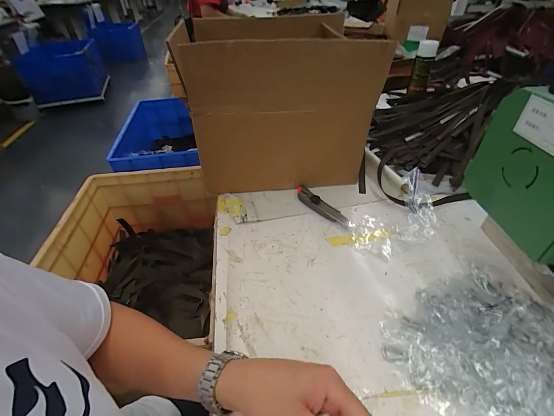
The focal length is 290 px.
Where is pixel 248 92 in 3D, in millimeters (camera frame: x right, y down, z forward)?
(-51, -206, 510)

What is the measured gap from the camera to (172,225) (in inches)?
59.48

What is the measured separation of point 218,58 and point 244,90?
7.6 cm

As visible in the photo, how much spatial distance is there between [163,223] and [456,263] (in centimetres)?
135.6

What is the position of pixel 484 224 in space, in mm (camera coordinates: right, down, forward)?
(411, 33, 565)

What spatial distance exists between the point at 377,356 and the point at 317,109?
1.385ft

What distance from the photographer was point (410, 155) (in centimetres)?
76.0

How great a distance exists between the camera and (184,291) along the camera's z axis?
120.9 centimetres

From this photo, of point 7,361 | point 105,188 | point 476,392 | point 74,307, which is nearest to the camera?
point 7,361

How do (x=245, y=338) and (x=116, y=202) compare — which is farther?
(x=116, y=202)

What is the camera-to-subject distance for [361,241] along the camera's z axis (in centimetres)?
54.9

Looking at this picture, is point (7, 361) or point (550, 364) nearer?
point (7, 361)

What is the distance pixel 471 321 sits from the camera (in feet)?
1.322

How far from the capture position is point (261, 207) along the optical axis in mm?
630

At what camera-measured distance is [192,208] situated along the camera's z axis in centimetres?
143.6

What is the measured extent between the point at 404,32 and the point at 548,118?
1456mm

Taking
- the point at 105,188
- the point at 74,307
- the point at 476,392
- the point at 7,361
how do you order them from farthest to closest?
the point at 105,188 → the point at 476,392 → the point at 74,307 → the point at 7,361

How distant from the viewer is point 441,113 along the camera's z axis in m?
0.786

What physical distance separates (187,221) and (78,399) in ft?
4.274

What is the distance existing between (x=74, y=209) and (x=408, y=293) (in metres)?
1.239

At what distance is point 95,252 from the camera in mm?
1252

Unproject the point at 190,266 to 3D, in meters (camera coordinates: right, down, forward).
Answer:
(-0.409, 0.276, 1.354)
